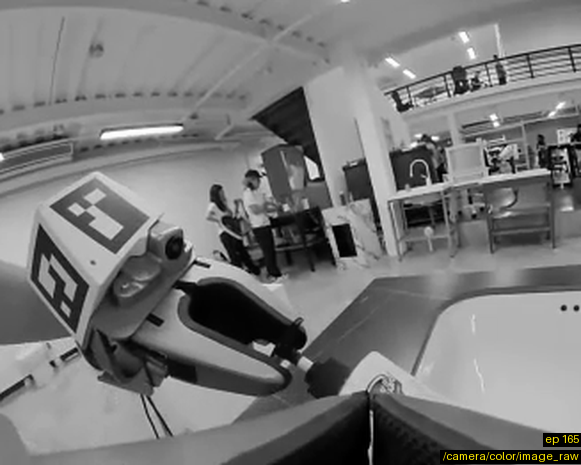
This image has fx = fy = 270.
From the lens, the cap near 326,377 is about seventeen centimetres away.
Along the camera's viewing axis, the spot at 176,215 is four hundred fifty-three centimetres out.
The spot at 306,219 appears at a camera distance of three hundred ninety-four centimetres.
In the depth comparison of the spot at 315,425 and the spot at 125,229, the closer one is the spot at 315,425.
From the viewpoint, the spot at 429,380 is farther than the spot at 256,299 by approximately four centimetres.
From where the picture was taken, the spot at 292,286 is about three hundred thirty-nine centimetres away.
